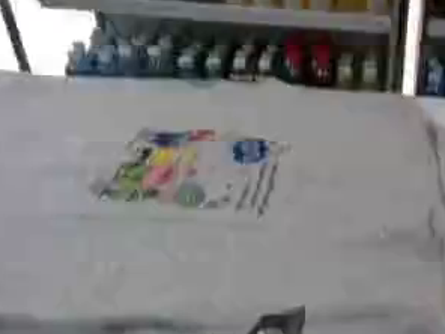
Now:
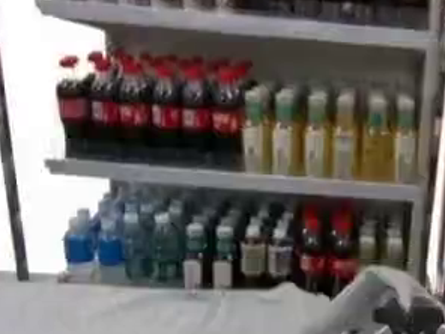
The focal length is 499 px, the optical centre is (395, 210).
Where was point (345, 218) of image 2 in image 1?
[324, 52]
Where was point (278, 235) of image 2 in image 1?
[263, 66]
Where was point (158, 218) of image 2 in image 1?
[150, 51]
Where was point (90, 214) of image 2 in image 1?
[85, 47]
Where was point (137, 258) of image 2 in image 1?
hidden
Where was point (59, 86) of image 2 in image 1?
out of view
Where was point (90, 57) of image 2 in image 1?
out of view
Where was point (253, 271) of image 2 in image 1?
hidden
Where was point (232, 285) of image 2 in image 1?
hidden
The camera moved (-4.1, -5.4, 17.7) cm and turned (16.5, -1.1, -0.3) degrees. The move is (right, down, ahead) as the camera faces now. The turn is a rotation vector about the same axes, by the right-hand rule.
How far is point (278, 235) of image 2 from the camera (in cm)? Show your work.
Match in image 1: (263, 66)
Lens distortion: small
With the camera's turn undone = (263, 66) rotated by (-16.5, 1.1, 0.3) degrees = (279, 213)
Shift in y = 213 − 235 = -22 px
Pixels from centre = 213 − 210 = 3 px
Depth = (focal length × move down − pixels from centre × move ahead) ÷ shift = (499 × (-5.4) − 3 × 17.7) ÷ (-22) = (-2694.6 − 53.1) ÷ (-22) = -2747.7 ÷ (-22) = 124.9 cm
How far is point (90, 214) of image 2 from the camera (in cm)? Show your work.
Match in image 1: (85, 47)
Lens distortion: too large to triangulate
Depth by eye ≈ 128.6 cm
